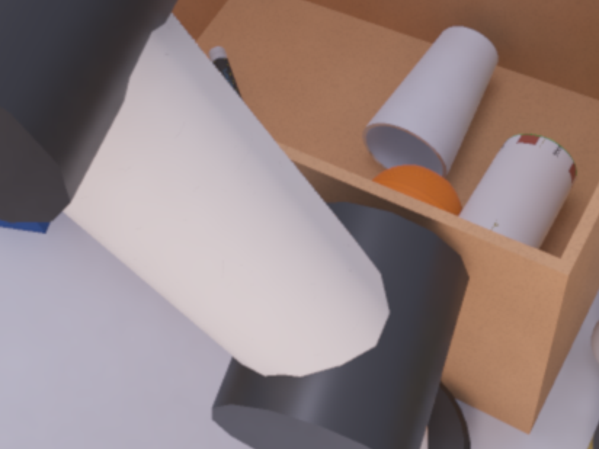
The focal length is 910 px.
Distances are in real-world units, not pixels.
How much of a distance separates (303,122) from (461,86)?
132mm

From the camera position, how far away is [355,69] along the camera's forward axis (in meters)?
0.723

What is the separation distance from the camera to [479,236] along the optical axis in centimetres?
39.0

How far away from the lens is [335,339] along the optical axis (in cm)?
35.1

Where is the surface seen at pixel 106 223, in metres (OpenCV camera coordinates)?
(-0.060, 0.000, 0.285)

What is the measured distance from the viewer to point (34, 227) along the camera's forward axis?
0.685 m

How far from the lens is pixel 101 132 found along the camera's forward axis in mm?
244

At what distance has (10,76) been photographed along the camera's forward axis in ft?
0.678

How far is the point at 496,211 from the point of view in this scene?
55.7cm

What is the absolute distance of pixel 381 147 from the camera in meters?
0.663

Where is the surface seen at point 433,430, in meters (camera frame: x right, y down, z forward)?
(0.079, 0.122, 0.538)

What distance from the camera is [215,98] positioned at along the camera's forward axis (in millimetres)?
283

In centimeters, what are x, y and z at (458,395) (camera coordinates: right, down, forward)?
(10.0, 10.8, 57.4)
